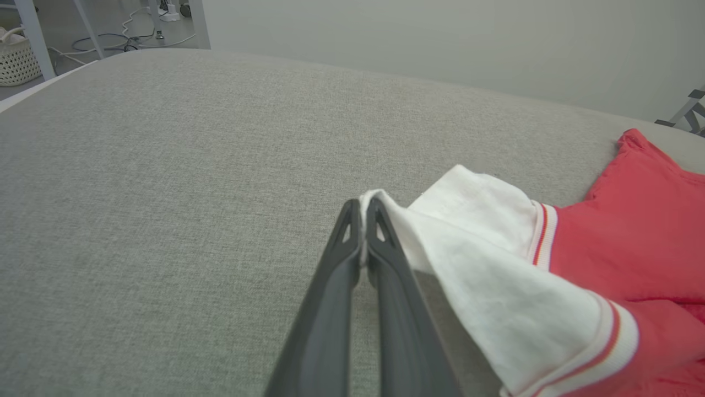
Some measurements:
[request] The spot at x=172, y=200 and the spot at x=194, y=311: distance in inches? Round it. Return JSON.
[reply] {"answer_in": 3}
[request] What depth would a depth sensor at the camera report for the spot at x=592, y=176 in inches? Round it. Return JSON.
[reply] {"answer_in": 10}
[request] How far is the spot at x=499, y=69 from where the picture was taken in inches? Round it. Return JSON.
[reply] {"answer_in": 24}
[request] How much is the distance from the spot at x=499, y=69 to the spot at x=524, y=36 in inches? Round it. Return JSON.
[reply] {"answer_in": 3}
[request] How far back is the spot at x=524, y=36 relative to the spot at x=194, y=311, as seen by the camera in inches? Round it. Return JSON.
[reply] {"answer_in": 16}
